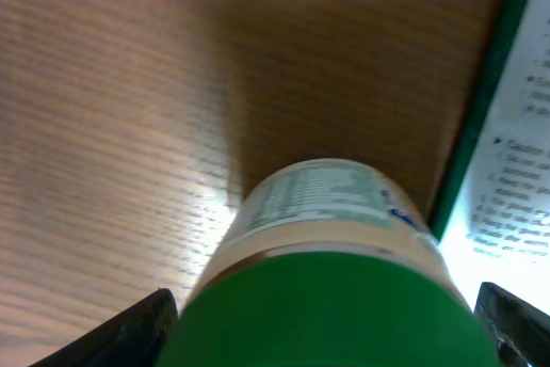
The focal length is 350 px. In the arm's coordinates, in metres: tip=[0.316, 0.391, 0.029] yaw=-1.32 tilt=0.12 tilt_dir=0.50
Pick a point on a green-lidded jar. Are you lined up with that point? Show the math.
Green-lidded jar: at (326, 304)
Where the gripper would land: (322, 255)
Gap right in the picture ≈ 0.002 m
Gap up in the picture ≈ 0.029 m (measured in the arm's xy plane; from this camera angle, the point appears below the landing spot)
Picture right, in the arm's axes = (cos(yaw), sin(yaw)) = (cos(-1.32), sin(-1.32)) = (0.248, -0.969)
Picture up, in the arm's axes = (-sin(yaw), cos(yaw)) = (0.969, 0.248)
Move = gap right · picture right + gap up · picture up = 0.002 · (0.248, -0.969) + 0.029 · (0.969, 0.248) = (0.029, 0.005) m
Target = tip + move = (0.316, 0.391) + (0.029, 0.005) = (0.345, 0.396) m
Length of the move = √(0.029² + 0.005²) = 0.029 m
Lined up (within 0.02 m)? 0.029 ≥ 0.02, so no
